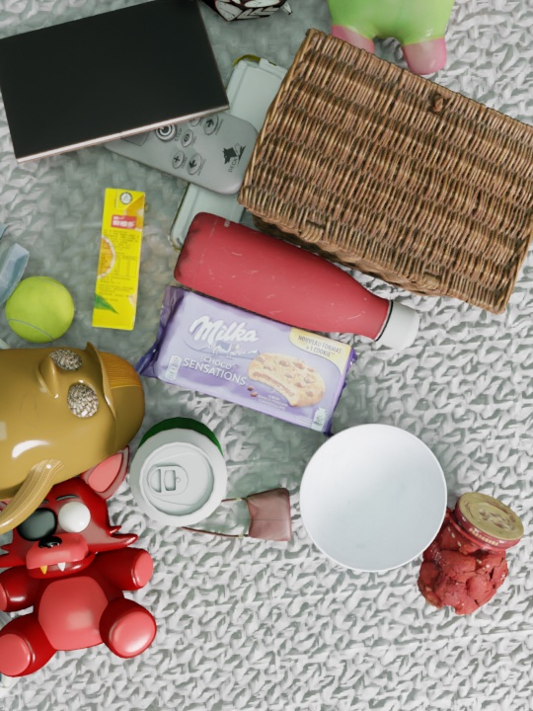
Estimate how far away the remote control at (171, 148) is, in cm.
88.6
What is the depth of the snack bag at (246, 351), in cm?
90.5
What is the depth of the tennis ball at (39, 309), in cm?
88.4
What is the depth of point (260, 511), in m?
0.914
